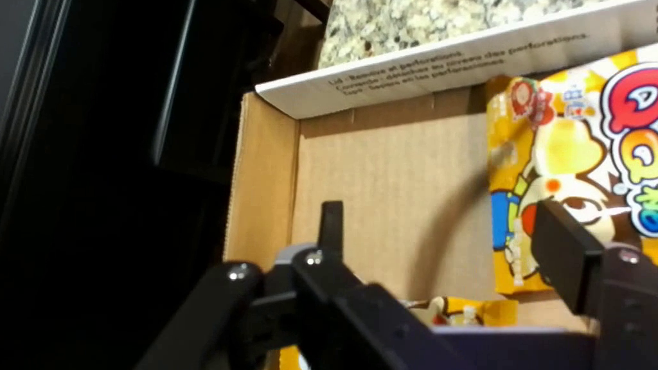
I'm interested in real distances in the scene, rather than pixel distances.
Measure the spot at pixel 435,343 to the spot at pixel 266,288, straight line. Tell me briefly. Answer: Around 49mm, point to point.
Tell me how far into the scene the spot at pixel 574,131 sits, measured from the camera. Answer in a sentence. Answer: I'd estimate 166mm.
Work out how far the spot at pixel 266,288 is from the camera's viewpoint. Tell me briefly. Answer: About 118mm.
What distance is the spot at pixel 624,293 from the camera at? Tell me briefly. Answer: Close to 96mm.
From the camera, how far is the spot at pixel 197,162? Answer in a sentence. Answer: The depth is 1057mm.
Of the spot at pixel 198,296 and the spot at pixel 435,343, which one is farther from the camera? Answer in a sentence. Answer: The spot at pixel 198,296 is the more distant one.
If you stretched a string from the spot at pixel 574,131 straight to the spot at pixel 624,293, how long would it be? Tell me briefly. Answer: 86mm
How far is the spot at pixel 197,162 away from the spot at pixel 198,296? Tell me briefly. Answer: Approximately 989mm.
